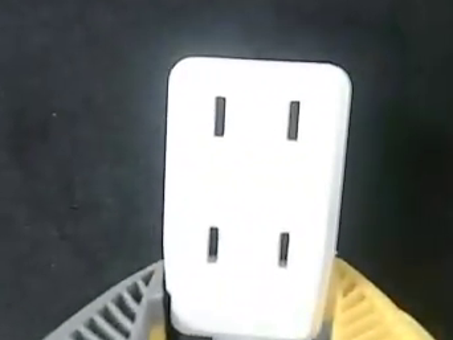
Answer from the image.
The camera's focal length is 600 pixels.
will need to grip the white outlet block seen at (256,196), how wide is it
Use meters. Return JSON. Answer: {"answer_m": 0.030}
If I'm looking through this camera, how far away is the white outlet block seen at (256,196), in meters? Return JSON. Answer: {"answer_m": 0.103}
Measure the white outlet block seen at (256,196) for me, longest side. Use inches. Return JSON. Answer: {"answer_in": 1.9}
